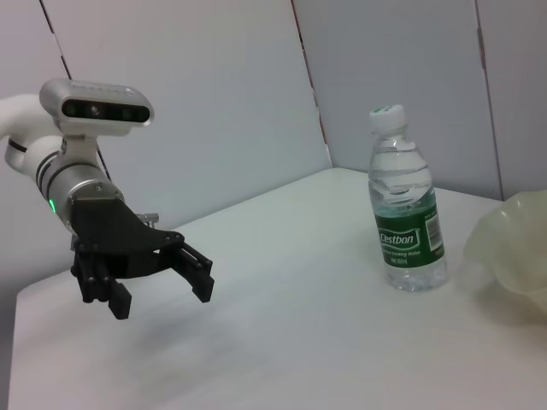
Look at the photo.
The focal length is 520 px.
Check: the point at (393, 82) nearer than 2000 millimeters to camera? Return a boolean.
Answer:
True
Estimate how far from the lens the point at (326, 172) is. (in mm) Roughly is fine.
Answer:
1011
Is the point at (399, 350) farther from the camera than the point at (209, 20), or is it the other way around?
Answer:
point at (209, 20)
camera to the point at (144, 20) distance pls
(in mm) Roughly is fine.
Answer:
837
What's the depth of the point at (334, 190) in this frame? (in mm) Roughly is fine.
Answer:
890
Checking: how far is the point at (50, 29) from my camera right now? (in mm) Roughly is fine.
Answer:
780
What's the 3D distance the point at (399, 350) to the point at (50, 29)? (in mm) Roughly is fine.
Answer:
680
